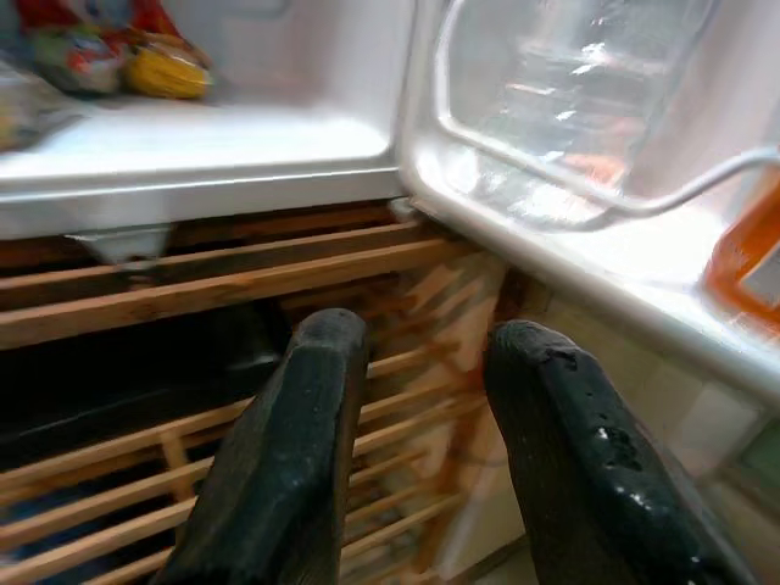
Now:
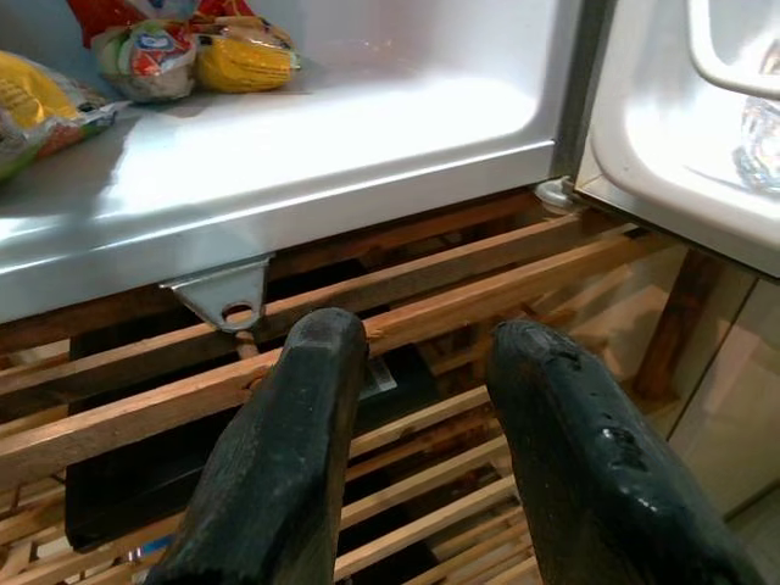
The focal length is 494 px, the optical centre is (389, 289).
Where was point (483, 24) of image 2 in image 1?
[362, 74]
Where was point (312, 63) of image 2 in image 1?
[226, 83]
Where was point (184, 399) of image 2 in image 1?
[83, 315]
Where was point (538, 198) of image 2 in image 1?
[390, 210]
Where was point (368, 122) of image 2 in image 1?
[262, 135]
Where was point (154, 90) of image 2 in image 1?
[82, 83]
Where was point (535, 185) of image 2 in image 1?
[388, 200]
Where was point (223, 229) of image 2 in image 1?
[130, 197]
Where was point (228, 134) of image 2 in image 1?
[144, 128]
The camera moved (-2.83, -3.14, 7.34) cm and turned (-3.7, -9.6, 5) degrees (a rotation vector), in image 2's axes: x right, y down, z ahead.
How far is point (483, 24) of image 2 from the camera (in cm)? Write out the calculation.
Same point in image 1: (362, 74)
Lens distortion: small
Without the rotation = (362, 74) rotated by (3.7, 9.6, -5) degrees = (425, 34)
Parallax in x = 425 − 483 = -58 px
Pixels from centre = 425 − 389 = 36 px
Depth = (focal length × move right − pixels from centre × move ahead) / parallax = (494 × (-2.83) − 36 × 7.34) / (-58) = (-1398.02 − 264.24) / (-58) = -1662.26 / (-58) = 28.7 cm
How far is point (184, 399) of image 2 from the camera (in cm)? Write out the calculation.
Same point in image 1: (83, 315)
Lens distortion: small
Without the rotation = (83, 315) rotated by (3.7, 9.6, -5) degrees = (190, 303)
Parallax in y = 303 − 399 = -96 px
Pixels from centre = 303 − 289 = 14 px
Depth = (focal length × move down − pixels from centre × move ahead) / parallax = (494 × (-3.14) − 14 × 7.34) / (-96) = (-1551.16 − 102.76) / (-96) = -1653.92 / (-96) = 17.2 cm
